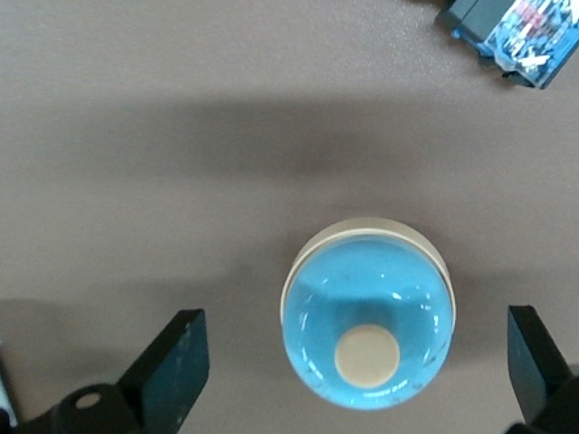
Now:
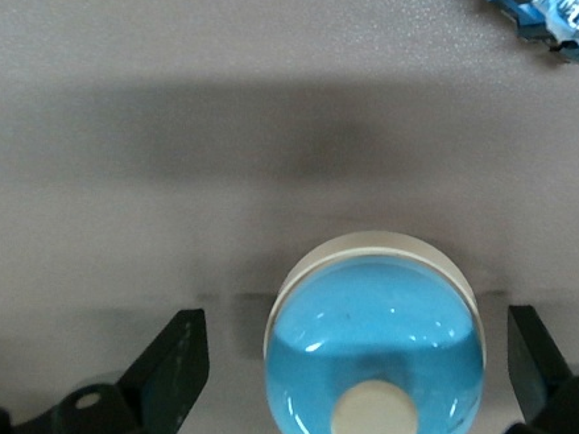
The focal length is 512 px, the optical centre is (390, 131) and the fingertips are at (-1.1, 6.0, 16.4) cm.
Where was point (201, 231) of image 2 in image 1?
[230, 218]
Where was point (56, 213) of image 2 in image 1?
[113, 203]
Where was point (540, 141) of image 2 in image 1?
[497, 146]
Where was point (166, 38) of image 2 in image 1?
[204, 65]
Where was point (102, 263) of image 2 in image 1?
[150, 243]
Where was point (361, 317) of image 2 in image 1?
[358, 280]
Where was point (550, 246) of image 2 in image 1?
[507, 228]
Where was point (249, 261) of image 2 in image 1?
[269, 241]
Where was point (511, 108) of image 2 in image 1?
[474, 120]
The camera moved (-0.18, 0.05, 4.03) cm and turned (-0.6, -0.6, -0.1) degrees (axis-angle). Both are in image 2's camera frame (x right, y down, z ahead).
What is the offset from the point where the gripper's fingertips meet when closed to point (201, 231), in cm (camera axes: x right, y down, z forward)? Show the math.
Match in image 1: (230, 218)
Lens distortion: small
With the camera's turn undone = (230, 218) rotated by (0.6, 0.6, 0.1) degrees = (236, 212)
Parallax in x = 236 - 201 = 35 px
Pixels from centre = 236 - 390 = -154 px
Depth = (focal length * move right - pixels from centre * move ahead) / parallax = (512 * (-0.18) - (-154) * 4.03) / 35 = (-92.16 - (-620.62)) / 35 = 528.46 / 35 = 15.1 cm
Right of the camera = (x - centre x) * depth / focal length = (201 - 390) * 15.1 / 512 = -5.6 cm
Down from the camera = (y - centre y) * depth / focal length = (231 - 131) * 15.1 / 512 = 2.9 cm
From the fingertips = (right, down, depth) - fingertips = (-5.6, 2.9, 15.1) - (-1.1, 6.0, 16.4) = (-4.5, -3.1, -1.3) cm
Between the fingers? no
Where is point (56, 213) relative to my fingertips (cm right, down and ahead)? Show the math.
Match in image 1: (113, 203)
Lens distortion: small
With the camera's turn undone = (113, 203) rotated by (0.6, 0.6, 0.1) degrees = (120, 197)
Parallax in x = 120 - 56 = 64 px
Pixels from centre = 120 - 390 = -270 px
Depth = (focal length * move right - pixels from centre * move ahead) / parallax = (512 * (-0.18) - (-270) * 4.03) / 64 = (-92.16 - (-1088.1)) / 64 = 995.94 / 64 = 15.6 cm
Right of the camera = (x - centre x) * depth / focal length = (56 - 390) * 15.6 / 512 = -10.2 cm
Down from the camera = (y - centre y) * depth / focal length = (213 - 131) * 15.6 / 512 = 2.5 cm
From the fingertips = (right, down, depth) - fingertips = (-10.2, 2.5, 15.6) - (-1.1, 6.0, 16.4) = (-9.1, -3.5, -0.8) cm
Between the fingers? no
